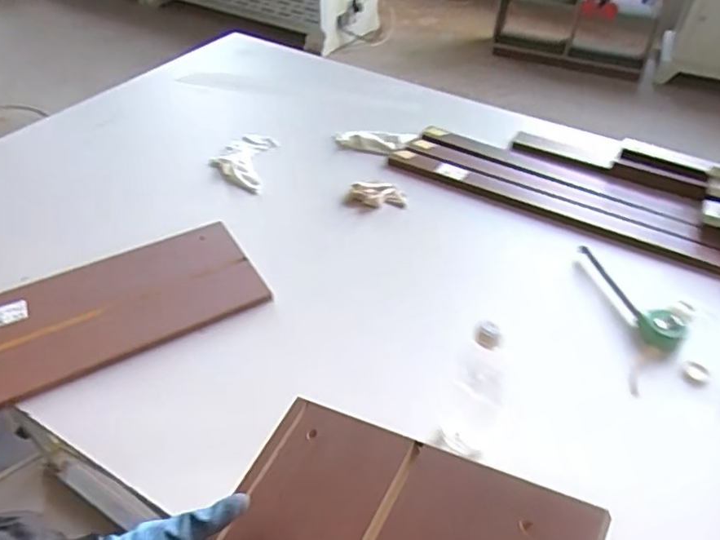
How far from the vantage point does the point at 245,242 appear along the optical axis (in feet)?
3.885

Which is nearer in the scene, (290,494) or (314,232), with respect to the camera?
(290,494)

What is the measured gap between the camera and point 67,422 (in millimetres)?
827

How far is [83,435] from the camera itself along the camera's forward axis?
2.749 ft

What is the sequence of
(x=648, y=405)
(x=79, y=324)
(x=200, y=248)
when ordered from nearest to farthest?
(x=648, y=405) < (x=79, y=324) < (x=200, y=248)

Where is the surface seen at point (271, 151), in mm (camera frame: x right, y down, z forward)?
(-207, -277, 1289)

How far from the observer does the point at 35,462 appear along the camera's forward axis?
1.517m

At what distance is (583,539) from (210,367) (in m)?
0.644

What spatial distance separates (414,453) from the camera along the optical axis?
0.503 meters

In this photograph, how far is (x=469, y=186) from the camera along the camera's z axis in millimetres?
1186

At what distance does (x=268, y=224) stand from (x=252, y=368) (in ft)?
1.212

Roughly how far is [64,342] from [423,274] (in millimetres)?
635

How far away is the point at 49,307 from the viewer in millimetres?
899

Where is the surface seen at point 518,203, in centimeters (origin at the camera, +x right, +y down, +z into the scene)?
(33.6, -14.1, 115.2)

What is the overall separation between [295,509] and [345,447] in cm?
7.2

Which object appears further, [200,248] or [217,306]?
[200,248]

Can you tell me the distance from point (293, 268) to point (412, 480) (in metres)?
0.760

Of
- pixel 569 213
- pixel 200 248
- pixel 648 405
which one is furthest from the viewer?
pixel 569 213

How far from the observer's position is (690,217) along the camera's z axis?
1098mm

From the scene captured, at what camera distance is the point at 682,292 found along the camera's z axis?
93.8 centimetres

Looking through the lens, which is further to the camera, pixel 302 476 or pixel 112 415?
pixel 112 415

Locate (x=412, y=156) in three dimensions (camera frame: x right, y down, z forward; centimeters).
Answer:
(12.2, -26.5, 127.3)

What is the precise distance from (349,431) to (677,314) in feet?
2.089
